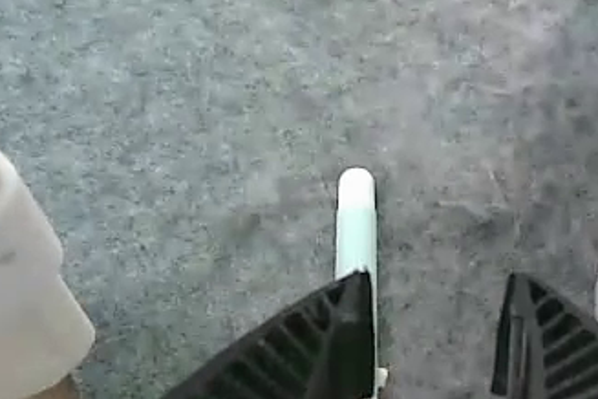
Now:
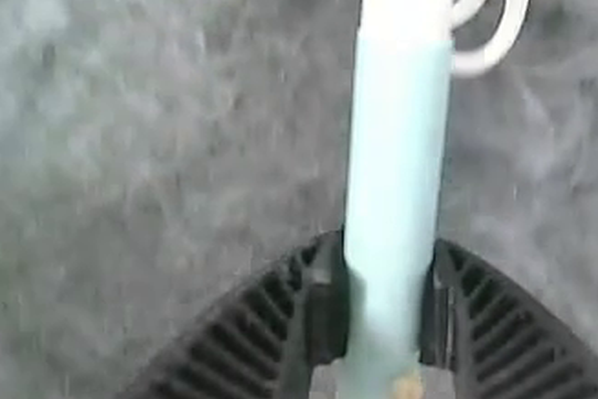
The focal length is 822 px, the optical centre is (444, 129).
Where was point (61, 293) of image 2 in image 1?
out of view
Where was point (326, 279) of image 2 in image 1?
on the gripper
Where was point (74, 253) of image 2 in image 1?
out of view
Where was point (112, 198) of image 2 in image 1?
hidden
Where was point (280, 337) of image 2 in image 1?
on the gripper
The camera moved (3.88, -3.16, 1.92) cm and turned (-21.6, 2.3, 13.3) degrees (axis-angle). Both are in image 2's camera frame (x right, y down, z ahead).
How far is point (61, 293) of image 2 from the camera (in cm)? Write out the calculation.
In image 1: out of view, so can't triangulate
Depth ≈ 21.6 cm
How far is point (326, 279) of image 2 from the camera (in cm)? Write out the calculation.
In image 1: it moves with the camera, so can't triangulate
Depth ≈ 11.5 cm
